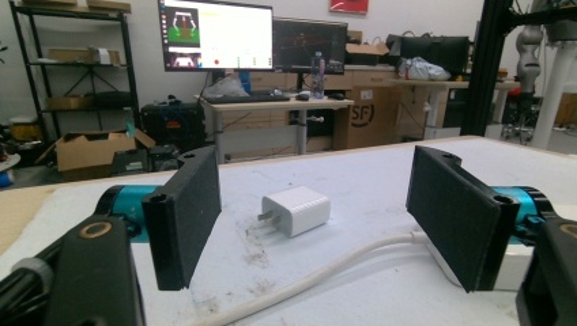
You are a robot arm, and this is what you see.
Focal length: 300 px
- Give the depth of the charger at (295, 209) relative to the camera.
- 10.2 inches
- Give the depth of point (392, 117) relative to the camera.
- 110.7 inches
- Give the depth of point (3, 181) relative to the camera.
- 81.1 inches
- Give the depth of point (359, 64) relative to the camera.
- 118.6 inches
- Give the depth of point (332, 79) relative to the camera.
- 108.5 inches
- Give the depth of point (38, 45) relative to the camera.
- 97.9 inches
